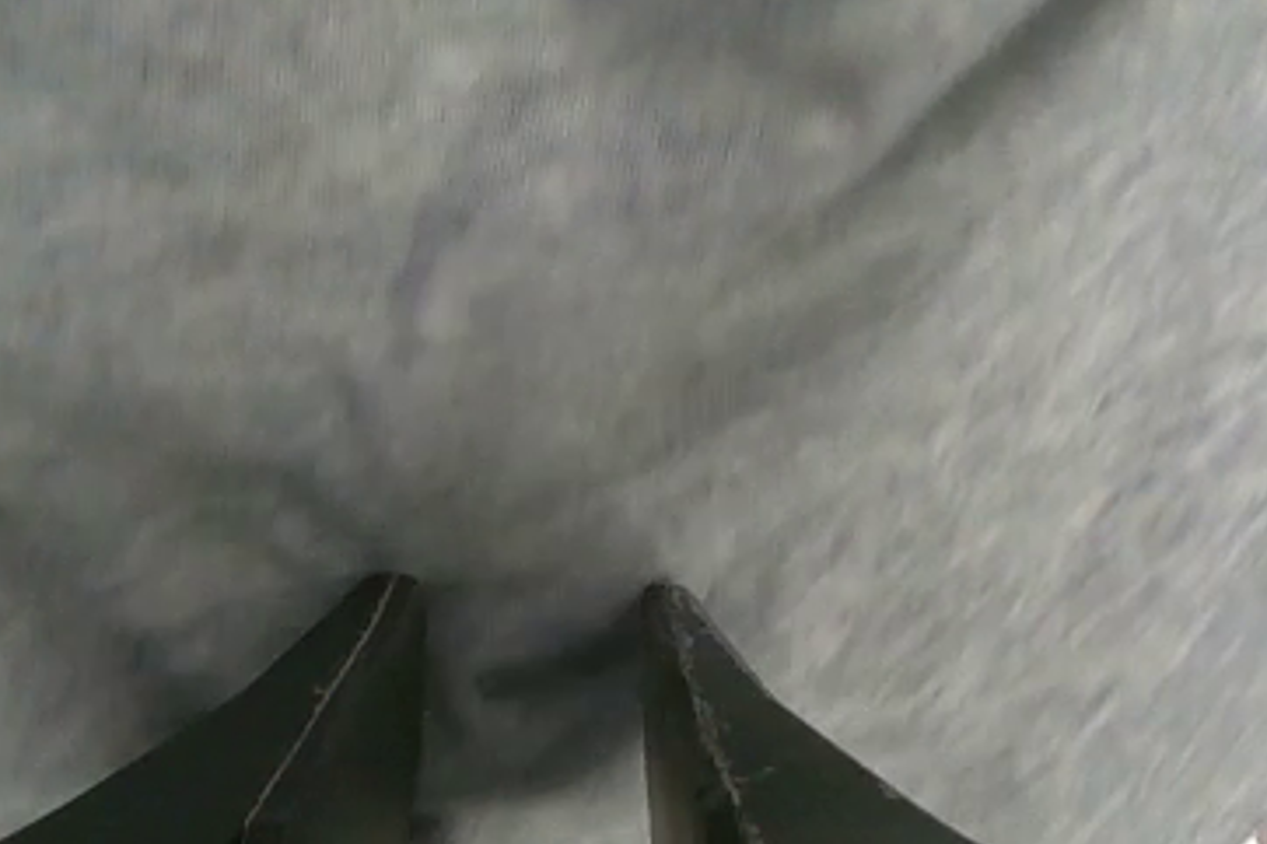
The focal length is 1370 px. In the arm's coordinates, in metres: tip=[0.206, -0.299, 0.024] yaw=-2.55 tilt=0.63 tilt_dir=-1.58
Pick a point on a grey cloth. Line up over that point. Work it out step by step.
Grey cloth: pixel (834, 78)
Going straight down, the gripper lands at: (505, 582)
Error right in the image ≈ 0.039 m
Error up in the image ≈ 0.054 m
Image right, in the arm's axes = (cos(yaw), sin(yaw)) = (cos(-2.55), sin(-2.55)) = (-0.830, -0.558)
Image up, in the arm's axes = (-sin(yaw), cos(yaw)) = (0.558, -0.830)
Move = error right × image right + error up × image up = 0.039 × (-0.830, -0.558) + 0.054 × (0.558, -0.830) = (-0.002, -0.067) m
New position = tip + move = (0.206, -0.299) + (-0.002, -0.067) = (0.204, -0.366) m
Length of the move = √((-0.002)² + (-0.067)²) = 0.067 m
Already lined up (within 0.02 m)? 0.067 ≥ 0.02, so no
